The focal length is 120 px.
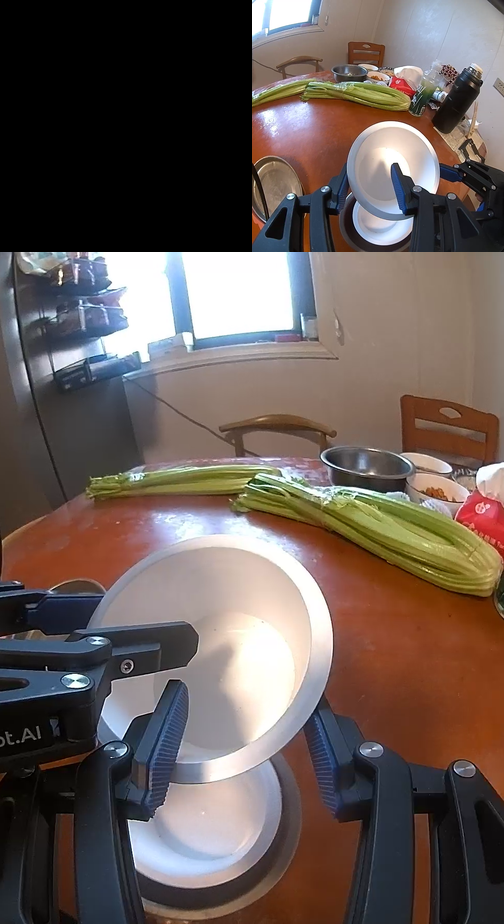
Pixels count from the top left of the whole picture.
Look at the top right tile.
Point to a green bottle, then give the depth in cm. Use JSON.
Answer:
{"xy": [422, 97], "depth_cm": 39.6}

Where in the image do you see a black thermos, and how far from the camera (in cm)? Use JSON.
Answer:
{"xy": [459, 101], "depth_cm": 33.2}

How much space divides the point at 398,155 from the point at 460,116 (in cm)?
35.1

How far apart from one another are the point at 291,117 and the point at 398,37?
1163 mm

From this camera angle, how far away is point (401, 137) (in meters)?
0.15

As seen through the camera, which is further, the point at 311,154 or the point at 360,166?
the point at 311,154

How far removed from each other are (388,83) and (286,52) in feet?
3.63

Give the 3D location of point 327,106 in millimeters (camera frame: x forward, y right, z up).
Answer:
(375, -172, 68)

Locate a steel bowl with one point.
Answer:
(349, 73)

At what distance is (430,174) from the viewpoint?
12.8cm

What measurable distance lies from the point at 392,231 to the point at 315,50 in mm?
1413

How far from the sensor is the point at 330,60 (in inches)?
43.17

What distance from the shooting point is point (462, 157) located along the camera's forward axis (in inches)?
14.26

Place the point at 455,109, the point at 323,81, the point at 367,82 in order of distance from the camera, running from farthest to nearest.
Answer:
the point at 323,81, the point at 367,82, the point at 455,109

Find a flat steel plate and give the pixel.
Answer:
(274, 182)

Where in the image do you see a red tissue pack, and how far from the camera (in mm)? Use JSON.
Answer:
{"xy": [402, 85], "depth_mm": 462}

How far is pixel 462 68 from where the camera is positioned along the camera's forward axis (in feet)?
1.96

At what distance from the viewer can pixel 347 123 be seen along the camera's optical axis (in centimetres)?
34.3

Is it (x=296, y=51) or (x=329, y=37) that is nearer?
(x=296, y=51)

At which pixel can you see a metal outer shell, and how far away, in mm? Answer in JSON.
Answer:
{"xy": [348, 223], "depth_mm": 136}

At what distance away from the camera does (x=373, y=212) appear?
0.09m

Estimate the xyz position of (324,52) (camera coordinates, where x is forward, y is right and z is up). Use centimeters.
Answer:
(99.2, -55.0, 80.2)

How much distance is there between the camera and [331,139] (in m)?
0.29
